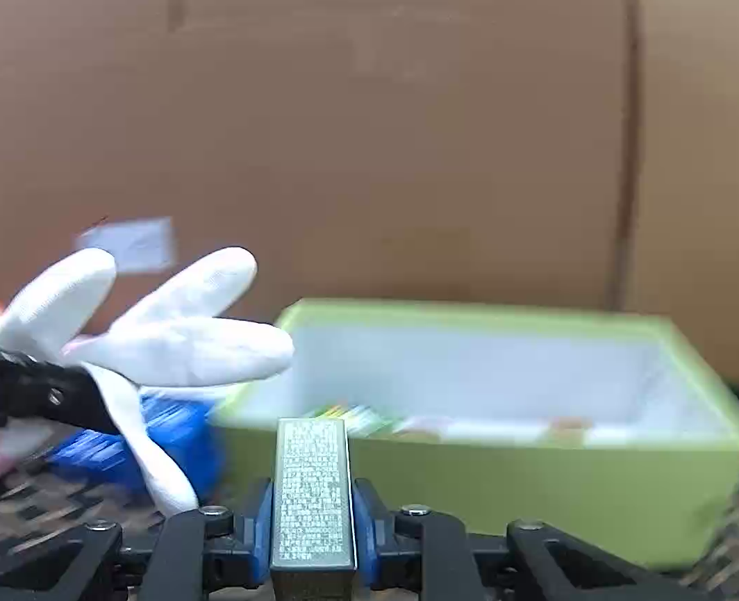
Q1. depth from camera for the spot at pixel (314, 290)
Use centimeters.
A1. 40 centimeters.

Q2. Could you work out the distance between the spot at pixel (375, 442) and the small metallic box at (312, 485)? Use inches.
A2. 4 inches.

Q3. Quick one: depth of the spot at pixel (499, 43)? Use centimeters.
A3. 33 centimeters.

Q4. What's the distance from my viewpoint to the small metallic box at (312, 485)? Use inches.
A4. 5 inches.

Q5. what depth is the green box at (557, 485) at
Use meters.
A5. 0.23 meters.

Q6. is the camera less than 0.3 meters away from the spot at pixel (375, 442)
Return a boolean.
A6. True

